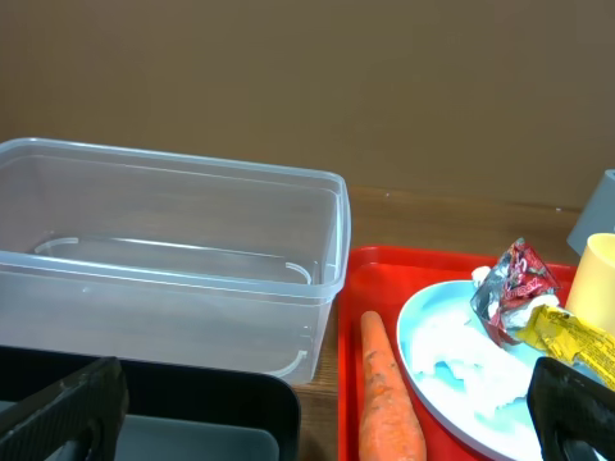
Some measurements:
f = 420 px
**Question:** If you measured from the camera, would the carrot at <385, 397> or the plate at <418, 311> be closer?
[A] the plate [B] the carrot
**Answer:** [B]

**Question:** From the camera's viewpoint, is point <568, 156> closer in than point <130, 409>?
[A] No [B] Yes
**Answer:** [A]

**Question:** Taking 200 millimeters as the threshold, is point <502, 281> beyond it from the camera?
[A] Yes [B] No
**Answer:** [A]

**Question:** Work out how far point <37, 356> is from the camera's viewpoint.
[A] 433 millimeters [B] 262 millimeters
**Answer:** [B]

